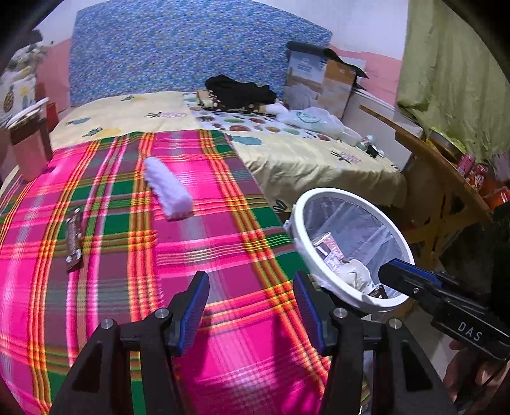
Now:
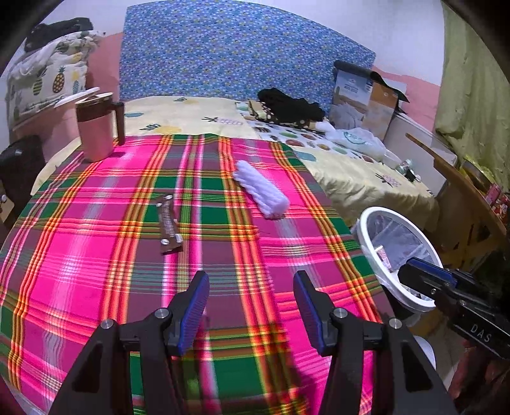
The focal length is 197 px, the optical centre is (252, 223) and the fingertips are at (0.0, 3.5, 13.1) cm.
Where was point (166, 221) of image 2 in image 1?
[71, 237]
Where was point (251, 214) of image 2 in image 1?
[154, 217]
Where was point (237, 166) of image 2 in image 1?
[146, 165]
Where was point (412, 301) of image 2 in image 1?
[362, 302]
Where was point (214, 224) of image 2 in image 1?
[115, 233]
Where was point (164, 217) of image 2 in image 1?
[70, 233]
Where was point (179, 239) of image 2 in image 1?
[79, 255]
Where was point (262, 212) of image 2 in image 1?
[164, 213]
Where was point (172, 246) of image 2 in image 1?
[73, 264]
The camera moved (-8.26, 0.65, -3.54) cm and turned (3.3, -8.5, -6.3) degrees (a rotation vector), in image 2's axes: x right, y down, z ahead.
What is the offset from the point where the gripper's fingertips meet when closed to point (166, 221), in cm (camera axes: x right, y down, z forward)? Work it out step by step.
Match in image 1: (71, 237)
Lens distortion: too large to triangulate
Estimated depth ≈ 21.6 cm
Right of the camera ≈ -10.1 cm
Down from the camera ≈ -0.2 cm
From the fingertips = (right, down, depth) − fingertips = (-10.1, -0.2, 21.6) − (0.0, 3.5, 13.1) = (-10.1, -3.7, 8.5) cm
Between the fingers? no
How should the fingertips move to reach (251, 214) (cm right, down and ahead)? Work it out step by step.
Match in image 1: (154, 217)
Lens distortion: too large to triangulate
Estimated depth ≈ 26.7 cm
Right of the camera = (x − centre x) × depth ÷ focal length = (251 − 252) × 26.7 ÷ 197 = -0.1 cm
Down from the camera = (y − centre y) × depth ÷ focal length = (214 − 223) × 26.7 ÷ 197 = -1.2 cm
From the fingertips = (right, down, depth) − fingertips = (-0.1, -1.2, 26.7) − (0.0, 3.5, 13.1) = (-0.1, -4.7, 13.6) cm
Between the fingers? no
